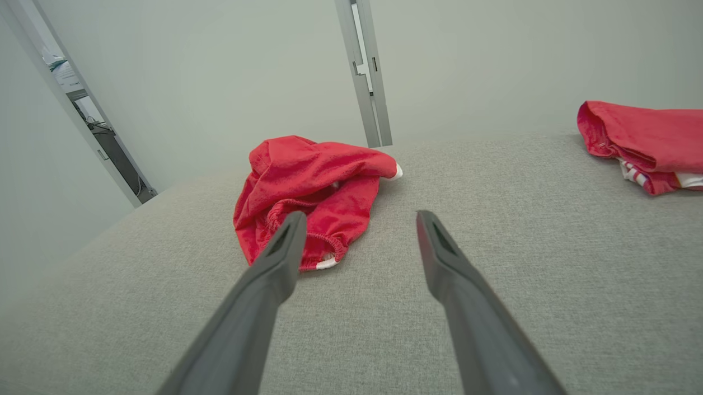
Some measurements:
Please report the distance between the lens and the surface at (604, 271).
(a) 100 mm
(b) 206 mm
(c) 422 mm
b
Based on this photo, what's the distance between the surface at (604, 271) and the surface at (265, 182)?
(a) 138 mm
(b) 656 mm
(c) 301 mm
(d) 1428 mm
c
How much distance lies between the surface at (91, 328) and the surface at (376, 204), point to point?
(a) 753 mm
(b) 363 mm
b
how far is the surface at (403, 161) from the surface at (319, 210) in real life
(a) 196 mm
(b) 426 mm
a
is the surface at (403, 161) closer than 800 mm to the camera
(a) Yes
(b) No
a
